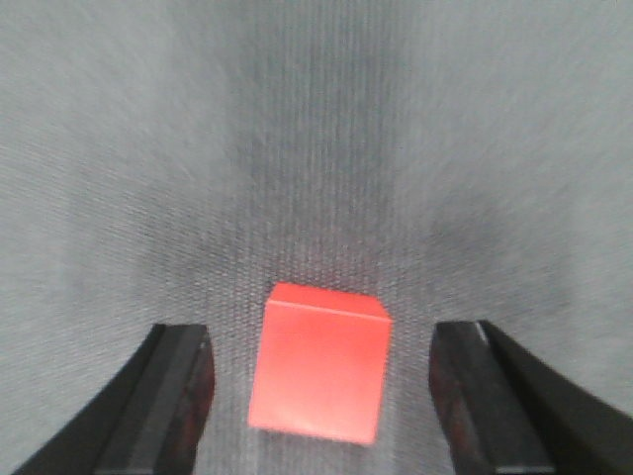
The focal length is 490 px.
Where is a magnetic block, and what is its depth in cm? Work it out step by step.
Position in the image: (323, 345)
Endpoints: (259, 353), (384, 372)
Size in pixels = √((384 - 259)² + (372 - 353)²) = 126 px
Real size ≈ 3.4 cm
Depth = focal length × real size / size in pixels = 490 × 3.4 / 126 = 13.2 cm
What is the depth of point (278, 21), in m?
0.146
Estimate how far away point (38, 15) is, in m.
0.145
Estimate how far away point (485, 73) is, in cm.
14.7
